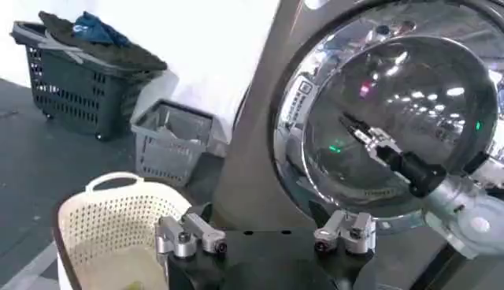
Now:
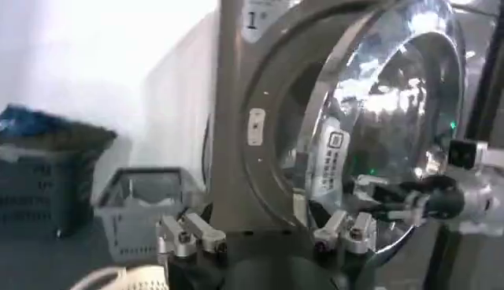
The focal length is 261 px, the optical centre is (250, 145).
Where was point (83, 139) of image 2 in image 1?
[138, 62]
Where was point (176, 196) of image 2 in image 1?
[203, 139]
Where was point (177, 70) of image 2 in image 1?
[238, 21]
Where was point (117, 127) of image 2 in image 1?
[170, 60]
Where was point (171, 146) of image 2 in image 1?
[212, 92]
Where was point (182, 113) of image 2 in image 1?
[231, 65]
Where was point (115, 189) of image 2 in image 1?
[153, 114]
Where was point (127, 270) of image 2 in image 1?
[145, 181]
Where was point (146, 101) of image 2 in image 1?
[202, 43]
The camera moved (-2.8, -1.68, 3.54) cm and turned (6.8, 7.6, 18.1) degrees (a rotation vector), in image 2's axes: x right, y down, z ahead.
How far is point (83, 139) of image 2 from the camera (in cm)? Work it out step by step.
In image 1: (138, 62)
Lens distortion: small
Corrected for the turn = (138, 62) rotated by (-6.8, -7.6, -18.1) degrees = (81, 136)
Parallax in y = 136 − 139 = -3 px, too small to triangulate
Estimated depth ≈ 92.4 cm
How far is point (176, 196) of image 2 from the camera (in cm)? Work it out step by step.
In image 1: (203, 139)
Lens distortion: small
Corrected for the turn = (203, 139) rotated by (-6.8, -7.6, -18.1) degrees = (172, 191)
Parallax in y = 191 − 196 = -5 px, too small to triangulate
Estimated depth ≈ 119.6 cm
